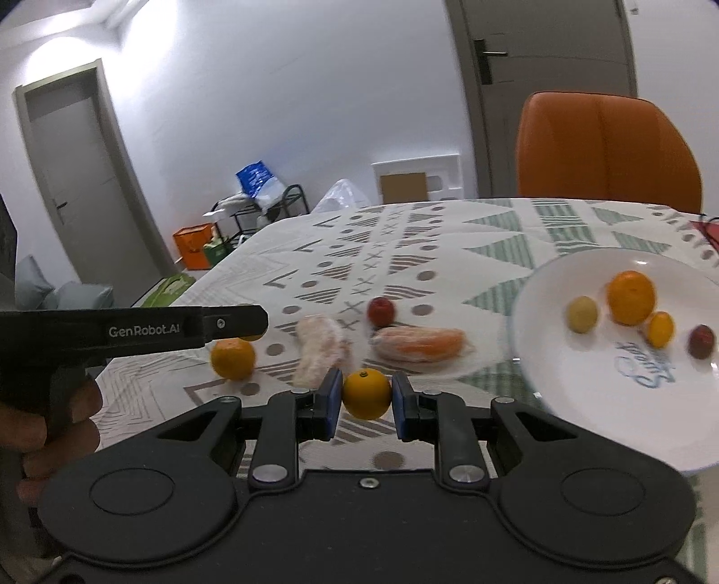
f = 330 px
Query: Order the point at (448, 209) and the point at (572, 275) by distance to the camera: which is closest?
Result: The point at (572, 275).
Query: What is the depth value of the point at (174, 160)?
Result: About 2035 millimetres.
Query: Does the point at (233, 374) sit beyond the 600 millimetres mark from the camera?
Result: No.
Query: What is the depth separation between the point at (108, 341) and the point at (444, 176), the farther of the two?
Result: About 1480 millimetres.
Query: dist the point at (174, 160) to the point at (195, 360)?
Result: About 2409 millimetres.
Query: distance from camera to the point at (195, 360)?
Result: About 293 millimetres.
